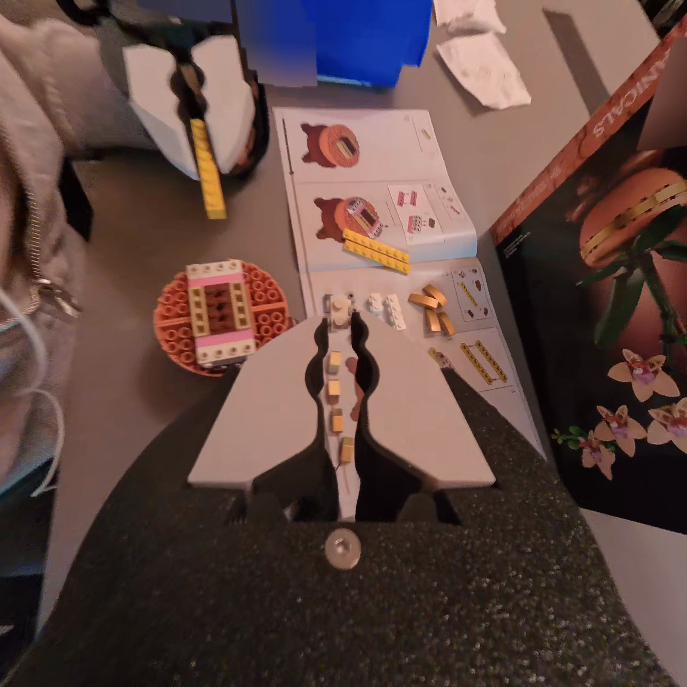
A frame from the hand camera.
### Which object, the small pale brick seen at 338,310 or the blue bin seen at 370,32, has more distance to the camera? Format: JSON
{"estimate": "blue bin"}

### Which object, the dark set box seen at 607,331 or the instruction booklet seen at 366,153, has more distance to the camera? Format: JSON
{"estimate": "instruction booklet"}

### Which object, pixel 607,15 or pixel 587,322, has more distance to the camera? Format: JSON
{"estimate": "pixel 607,15"}

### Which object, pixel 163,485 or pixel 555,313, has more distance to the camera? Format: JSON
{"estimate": "pixel 555,313"}

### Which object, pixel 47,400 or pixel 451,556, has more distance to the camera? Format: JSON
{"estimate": "pixel 47,400"}

